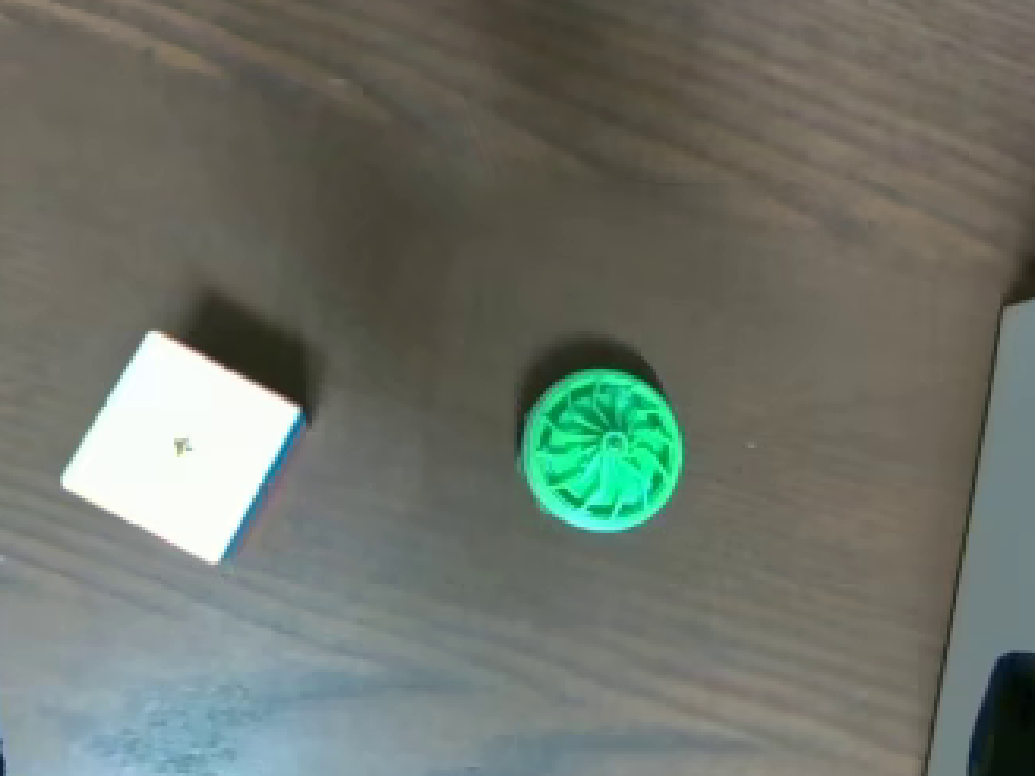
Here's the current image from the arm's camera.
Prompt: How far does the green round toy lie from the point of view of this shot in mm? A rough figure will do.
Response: 327

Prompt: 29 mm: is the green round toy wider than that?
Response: Yes

